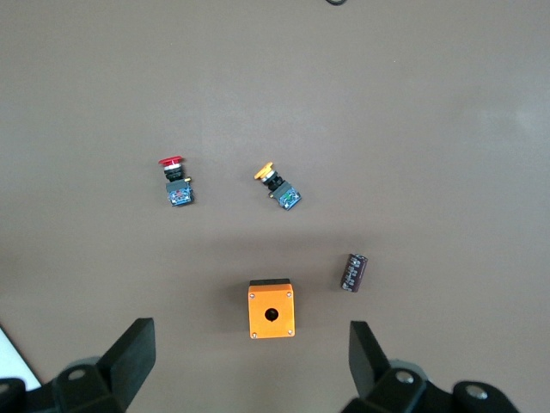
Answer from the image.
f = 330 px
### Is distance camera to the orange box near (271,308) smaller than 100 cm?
Yes

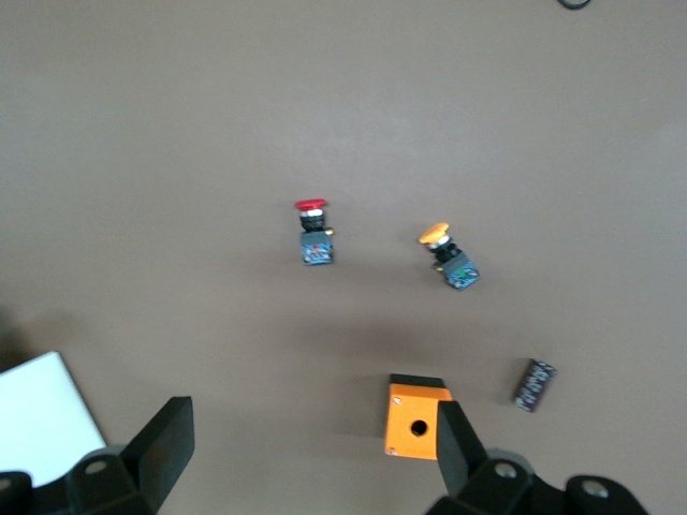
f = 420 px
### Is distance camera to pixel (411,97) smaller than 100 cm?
Yes

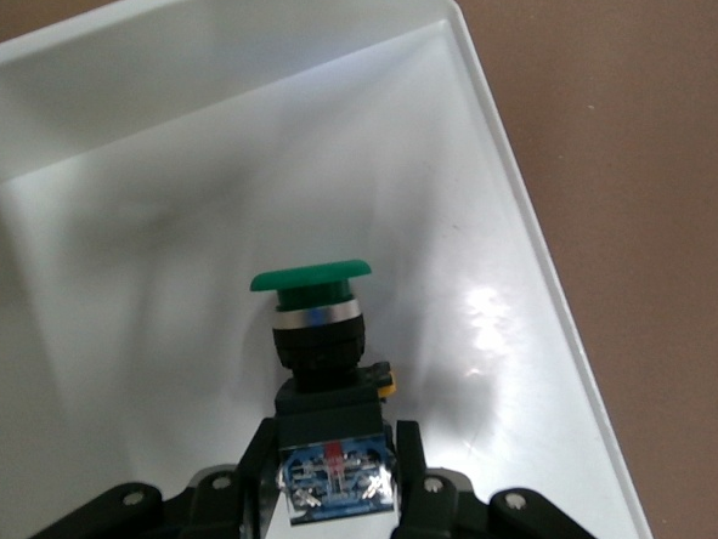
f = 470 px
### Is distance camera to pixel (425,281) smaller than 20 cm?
Yes

